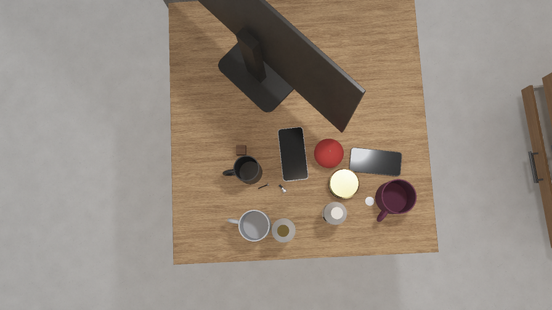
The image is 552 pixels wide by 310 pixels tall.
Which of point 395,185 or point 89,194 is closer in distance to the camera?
point 395,185

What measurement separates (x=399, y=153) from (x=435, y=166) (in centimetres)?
81.3

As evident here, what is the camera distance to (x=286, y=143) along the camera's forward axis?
4.369 feet

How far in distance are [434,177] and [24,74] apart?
1.941 metres

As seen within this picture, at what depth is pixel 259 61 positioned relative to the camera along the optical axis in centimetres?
119.8

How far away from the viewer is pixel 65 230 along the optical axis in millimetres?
2076

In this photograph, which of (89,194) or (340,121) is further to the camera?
(89,194)

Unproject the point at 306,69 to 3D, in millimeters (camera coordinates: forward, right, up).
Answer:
(969, 64, 179)

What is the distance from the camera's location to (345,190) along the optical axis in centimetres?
128.0

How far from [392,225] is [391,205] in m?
0.055

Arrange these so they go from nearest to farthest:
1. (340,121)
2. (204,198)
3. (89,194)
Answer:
(340,121), (204,198), (89,194)

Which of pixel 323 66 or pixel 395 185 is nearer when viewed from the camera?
pixel 323 66

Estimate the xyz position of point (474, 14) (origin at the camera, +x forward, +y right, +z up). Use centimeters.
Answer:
(213.2, 90.8, 64.5)

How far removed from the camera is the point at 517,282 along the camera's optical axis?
196.5 cm

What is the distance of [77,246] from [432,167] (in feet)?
5.277

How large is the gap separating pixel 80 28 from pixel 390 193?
5.555 ft

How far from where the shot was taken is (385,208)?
1222 mm

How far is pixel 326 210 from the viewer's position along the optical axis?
47.08 inches

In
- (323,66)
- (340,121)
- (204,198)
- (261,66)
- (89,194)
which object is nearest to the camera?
(323,66)

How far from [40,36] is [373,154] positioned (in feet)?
5.727

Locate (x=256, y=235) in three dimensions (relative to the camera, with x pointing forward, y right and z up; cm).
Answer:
(130.4, -5.4, -22.7)

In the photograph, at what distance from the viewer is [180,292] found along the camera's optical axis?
201.8 cm

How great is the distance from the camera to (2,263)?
2.068 m
